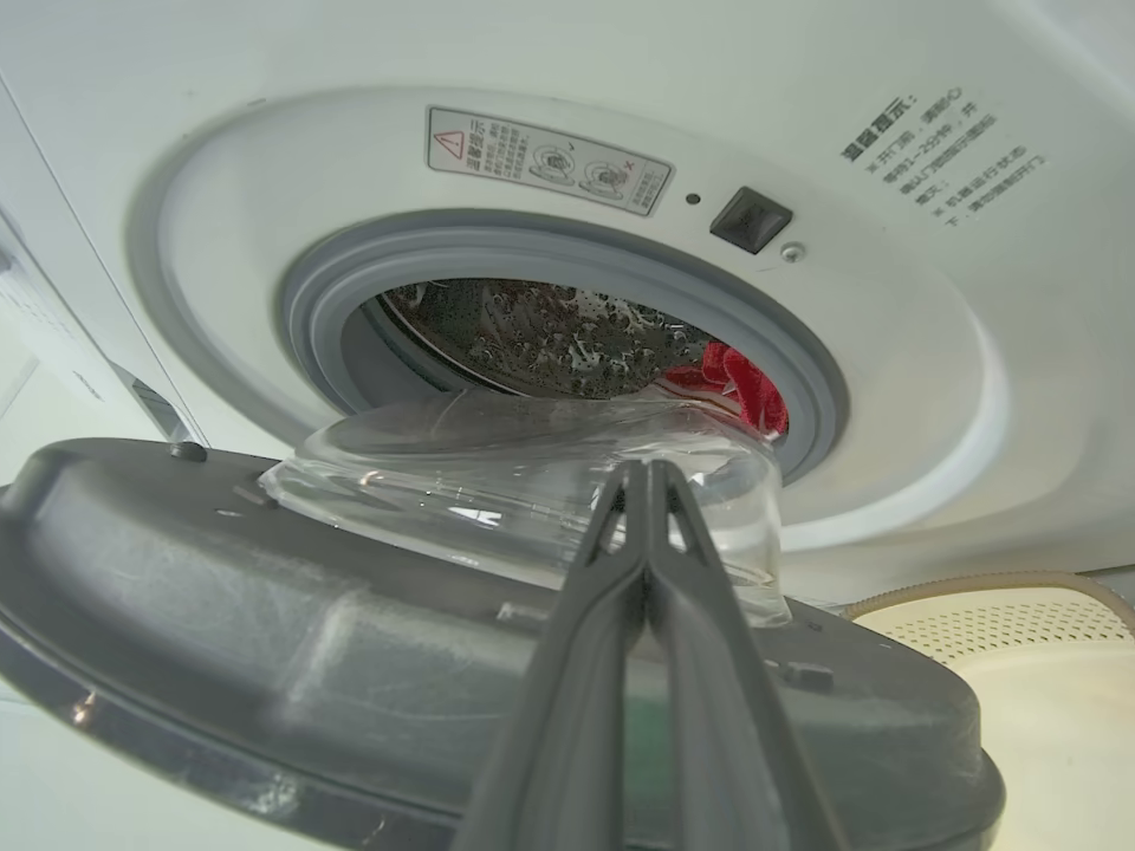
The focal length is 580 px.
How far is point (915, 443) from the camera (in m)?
0.278
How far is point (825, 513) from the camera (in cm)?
37.3
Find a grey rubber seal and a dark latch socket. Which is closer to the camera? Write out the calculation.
Grey rubber seal: pixel (342, 285), depth ~ 26.1 cm
Dark latch socket: pixel (750, 218), depth ~ 18.9 cm
Depths: 18.9 < 26.1
Closer to the camera: dark latch socket
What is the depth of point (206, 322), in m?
0.289
